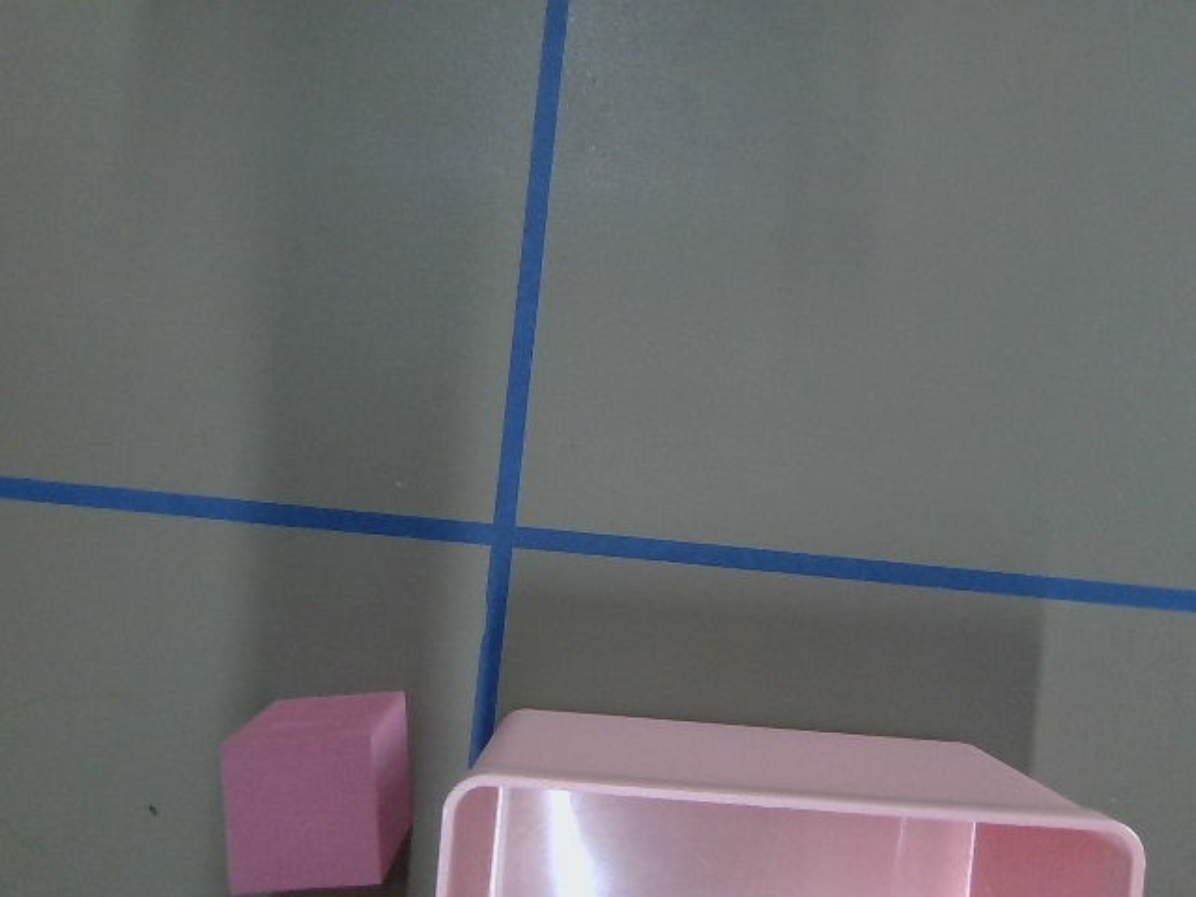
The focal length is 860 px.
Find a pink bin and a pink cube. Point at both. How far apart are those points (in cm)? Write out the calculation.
Pink bin: at (526, 817), depth ~ 40.1 cm
Pink cube: at (318, 789), depth ~ 33.8 cm
Difference in the image plane ~ 8.5 cm
Depth difference = 40.1 - 33.8 = 6.3 cm
Distance = sqrt(difference in the image plane**2 + depth difference**2) = sqrt(8.5**2 + 6.3**2) = 10.6 cm
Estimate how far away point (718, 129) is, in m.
0.397
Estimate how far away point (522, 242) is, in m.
0.396
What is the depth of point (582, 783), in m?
0.297
